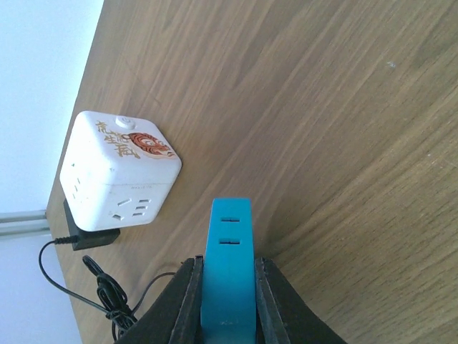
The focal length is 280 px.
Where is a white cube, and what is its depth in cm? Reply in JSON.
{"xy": [122, 168], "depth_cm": 15.6}
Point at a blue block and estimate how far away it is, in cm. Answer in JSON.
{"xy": [227, 311], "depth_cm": 7.8}
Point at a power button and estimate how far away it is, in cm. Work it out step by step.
Pixel: (124, 122)
Endpoints: (115, 119), (134, 125)
Span in the image = √((134 − 115)² + (125 − 119)²) = 20 px
Real span ≈ 1.2 cm
Depth = focal length × real span / span in the image = 280 × 1.2 / 20 = 16.8 cm
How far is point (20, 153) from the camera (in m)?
0.36
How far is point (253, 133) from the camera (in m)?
0.15
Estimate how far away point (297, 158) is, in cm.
13.3
